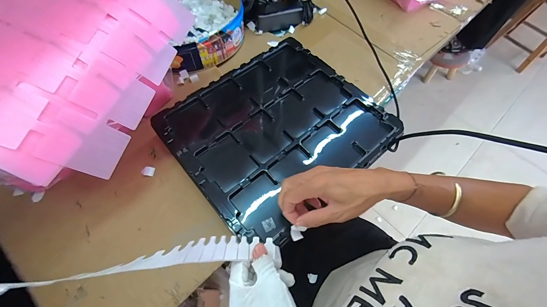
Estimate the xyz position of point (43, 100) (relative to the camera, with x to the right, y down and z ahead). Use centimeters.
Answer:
(-29.5, -6.9, 32.2)

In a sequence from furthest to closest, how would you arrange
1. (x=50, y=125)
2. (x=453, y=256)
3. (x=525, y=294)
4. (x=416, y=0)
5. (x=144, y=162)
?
1. (x=416, y=0)
2. (x=144, y=162)
3. (x=50, y=125)
4. (x=453, y=256)
5. (x=525, y=294)

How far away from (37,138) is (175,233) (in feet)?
0.798

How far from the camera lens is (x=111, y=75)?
36.4 centimetres

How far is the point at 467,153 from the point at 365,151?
1.209 meters

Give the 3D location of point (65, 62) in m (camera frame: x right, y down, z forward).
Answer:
(-0.279, -0.122, 0.336)

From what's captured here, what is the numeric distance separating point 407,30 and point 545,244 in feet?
1.974

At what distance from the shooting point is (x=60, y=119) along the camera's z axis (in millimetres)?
330

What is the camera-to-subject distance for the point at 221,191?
0.427 metres

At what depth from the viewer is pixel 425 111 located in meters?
1.337

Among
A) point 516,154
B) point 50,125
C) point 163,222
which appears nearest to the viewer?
point 50,125

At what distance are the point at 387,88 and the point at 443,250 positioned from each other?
1.393 feet

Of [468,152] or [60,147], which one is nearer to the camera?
[60,147]

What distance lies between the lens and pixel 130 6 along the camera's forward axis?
0.380 meters

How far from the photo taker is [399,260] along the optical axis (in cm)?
28.1

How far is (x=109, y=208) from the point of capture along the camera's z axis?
462 mm

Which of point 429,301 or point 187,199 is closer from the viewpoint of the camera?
point 429,301

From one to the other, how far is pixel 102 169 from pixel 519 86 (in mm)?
2212

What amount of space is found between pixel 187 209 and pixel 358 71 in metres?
0.502

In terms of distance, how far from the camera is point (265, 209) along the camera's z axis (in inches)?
16.54

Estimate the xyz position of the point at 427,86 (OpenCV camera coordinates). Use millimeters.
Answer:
(915, -397, 1490)

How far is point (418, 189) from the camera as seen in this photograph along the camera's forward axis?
0.326 m

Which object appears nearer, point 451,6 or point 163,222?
point 163,222
